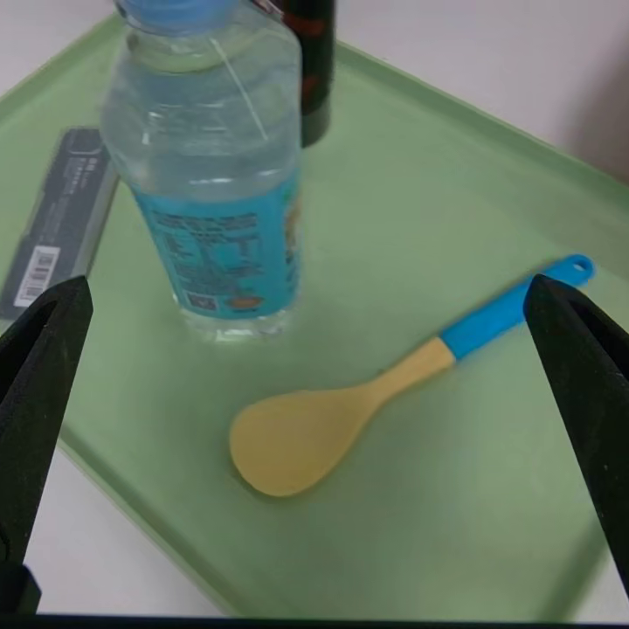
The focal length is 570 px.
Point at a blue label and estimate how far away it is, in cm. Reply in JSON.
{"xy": [227, 243], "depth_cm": 19.3}
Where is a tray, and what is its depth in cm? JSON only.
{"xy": [445, 531], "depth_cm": 22.4}
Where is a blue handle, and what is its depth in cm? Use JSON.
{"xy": [499, 315], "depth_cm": 24.5}
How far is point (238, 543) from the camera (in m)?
0.228
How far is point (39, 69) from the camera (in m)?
0.352
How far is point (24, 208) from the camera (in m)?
0.314
